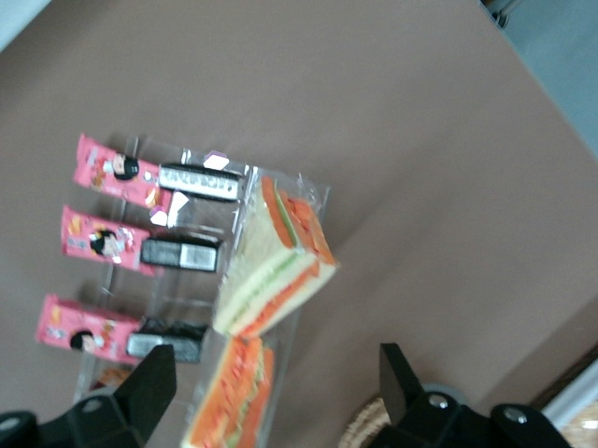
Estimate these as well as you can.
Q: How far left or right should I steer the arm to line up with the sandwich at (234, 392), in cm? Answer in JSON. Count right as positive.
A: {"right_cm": -4.6}
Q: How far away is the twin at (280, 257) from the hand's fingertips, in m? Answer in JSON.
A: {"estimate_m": 0.090}
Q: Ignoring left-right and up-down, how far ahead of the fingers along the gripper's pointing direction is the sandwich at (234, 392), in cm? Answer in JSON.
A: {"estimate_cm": 12.5}
